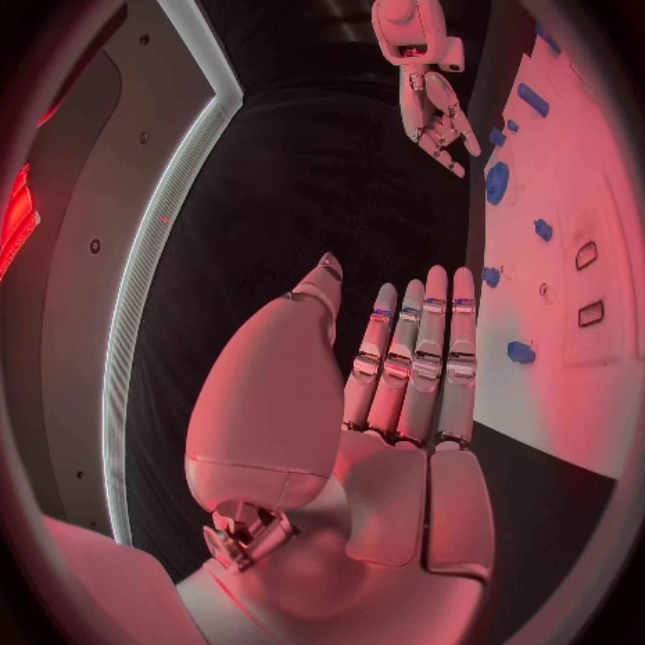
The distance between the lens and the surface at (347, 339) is 57.2cm.
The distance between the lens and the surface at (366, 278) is 58.0cm.
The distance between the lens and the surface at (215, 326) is 69.8cm.
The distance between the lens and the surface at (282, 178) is 74.8cm.
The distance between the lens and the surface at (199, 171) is 96.3cm.
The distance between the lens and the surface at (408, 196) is 58.5cm.
